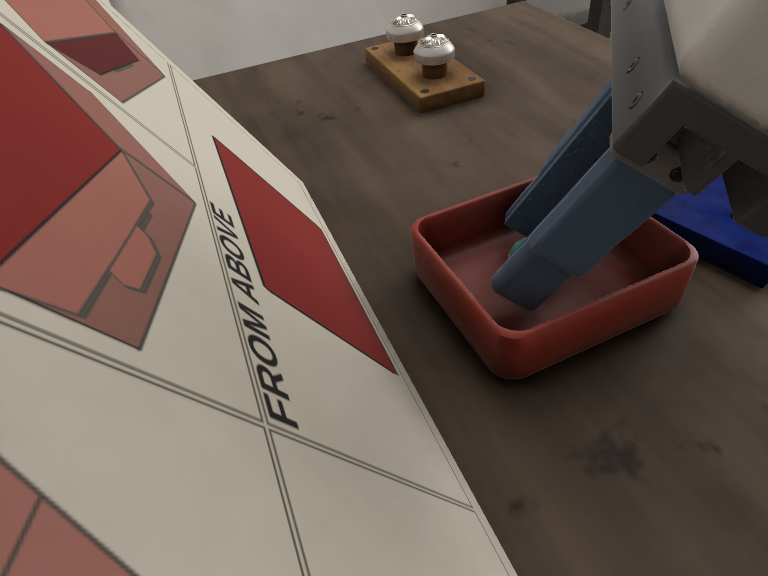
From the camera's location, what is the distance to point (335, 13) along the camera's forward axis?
182.0 centimetres

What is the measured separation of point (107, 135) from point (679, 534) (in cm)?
19.0

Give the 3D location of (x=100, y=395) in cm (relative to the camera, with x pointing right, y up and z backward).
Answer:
(-3.7, -1.4, -6.9)

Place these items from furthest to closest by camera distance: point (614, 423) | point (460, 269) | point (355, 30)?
1. point (355, 30)
2. point (460, 269)
3. point (614, 423)

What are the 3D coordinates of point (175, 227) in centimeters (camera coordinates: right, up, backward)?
(-4.8, 1.4, -12.3)

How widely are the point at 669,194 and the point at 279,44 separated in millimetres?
1892

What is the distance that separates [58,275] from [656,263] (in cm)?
21.8

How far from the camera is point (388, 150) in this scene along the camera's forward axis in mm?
336

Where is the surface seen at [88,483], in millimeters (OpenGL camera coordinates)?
(-32, -21, -59)

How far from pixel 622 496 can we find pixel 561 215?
9.1 cm

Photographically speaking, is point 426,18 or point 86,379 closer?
point 86,379

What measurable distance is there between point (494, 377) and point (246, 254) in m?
0.11

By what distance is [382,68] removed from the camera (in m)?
0.41

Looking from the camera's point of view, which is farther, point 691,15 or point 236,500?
point 691,15

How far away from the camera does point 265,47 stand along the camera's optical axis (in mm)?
1805

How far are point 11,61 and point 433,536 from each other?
139 millimetres

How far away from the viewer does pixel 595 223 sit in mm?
172

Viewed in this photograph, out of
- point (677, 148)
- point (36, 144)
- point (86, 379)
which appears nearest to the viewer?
point (86, 379)

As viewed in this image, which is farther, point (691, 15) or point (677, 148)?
point (677, 148)

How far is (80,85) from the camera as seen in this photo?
13.6 centimetres

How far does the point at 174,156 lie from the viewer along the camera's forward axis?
0.515 feet

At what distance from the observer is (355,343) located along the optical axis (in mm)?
175

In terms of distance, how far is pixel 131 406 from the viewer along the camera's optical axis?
0.237 ft
